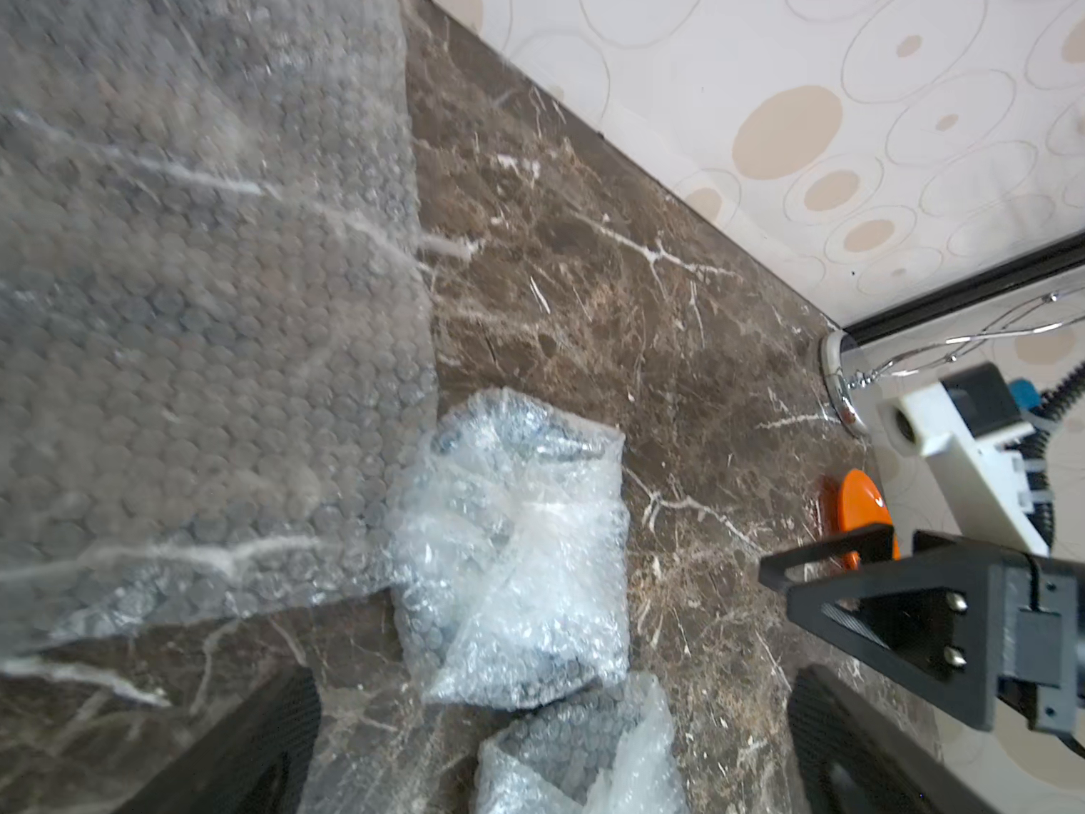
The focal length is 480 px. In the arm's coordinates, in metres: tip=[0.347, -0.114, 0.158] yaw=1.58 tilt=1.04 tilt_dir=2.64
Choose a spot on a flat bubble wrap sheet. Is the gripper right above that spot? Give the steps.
Flat bubble wrap sheet: at (129, 326)
Going straight down, the gripper lands at: (324, 658)
Error right in the image ≈ -0.093 m
Error up in the image ≈ 0.115 m
Image right, in the arm's axes = (cos(yaw), sin(yaw)) = (cos(1.58), sin(1.58)) = (-0.009, 1.000)
Image up, in the arm's axes = (-sin(yaw), cos(yaw)) = (-1.000, -0.009)
Move = error right × image right + error up × image up = -0.093 × (-0.009, 1.000) + 0.115 × (-1.000, -0.009) = (-0.114, -0.094) m
New position = tip + move = (0.347, -0.114) + (-0.114, -0.094) = (0.233, -0.208) m
Length of the move = √((-0.114)² + (-0.094)²) = 0.148 m
Lined up (within 0.02 m)? 0.148 ≥ 0.02, so no
